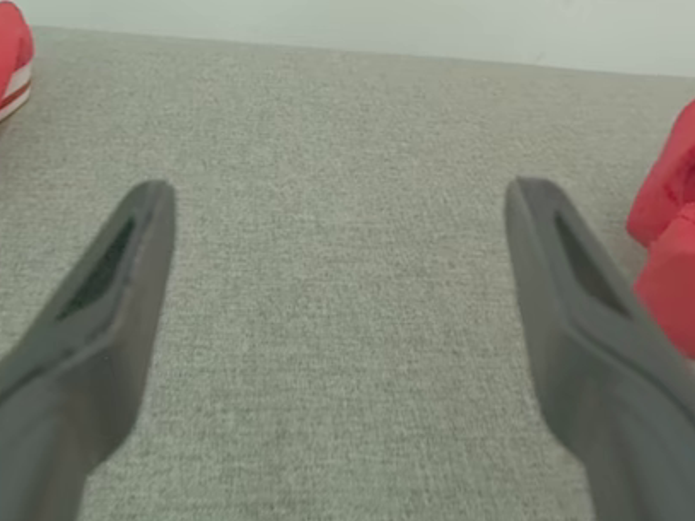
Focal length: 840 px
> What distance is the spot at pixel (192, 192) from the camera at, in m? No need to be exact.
I'd estimate 0.28 m.
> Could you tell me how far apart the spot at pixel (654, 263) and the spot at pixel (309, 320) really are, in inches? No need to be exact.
It comes to 4 in.
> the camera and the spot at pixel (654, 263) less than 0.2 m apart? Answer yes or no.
No
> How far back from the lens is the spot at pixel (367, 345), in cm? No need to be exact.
Maybe 24 cm.
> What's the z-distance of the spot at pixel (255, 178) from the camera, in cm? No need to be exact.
That's 30 cm.
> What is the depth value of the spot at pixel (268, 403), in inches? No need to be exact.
Approximately 9 in.
